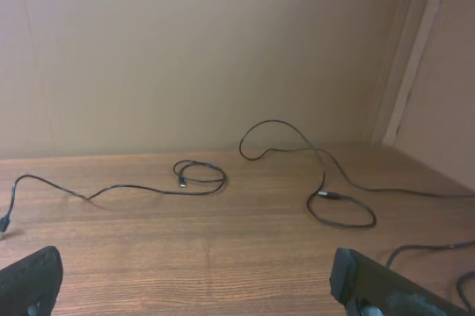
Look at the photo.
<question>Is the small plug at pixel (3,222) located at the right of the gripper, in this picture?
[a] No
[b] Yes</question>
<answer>[a]</answer>
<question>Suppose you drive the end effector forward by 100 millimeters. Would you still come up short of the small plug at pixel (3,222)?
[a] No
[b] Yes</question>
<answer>[b]</answer>
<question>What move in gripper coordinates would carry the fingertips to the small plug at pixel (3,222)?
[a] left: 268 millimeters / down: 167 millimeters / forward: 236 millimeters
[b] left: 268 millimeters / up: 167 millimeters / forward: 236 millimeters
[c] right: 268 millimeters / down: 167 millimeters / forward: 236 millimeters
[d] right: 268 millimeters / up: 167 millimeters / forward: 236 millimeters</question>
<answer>[a]</answer>
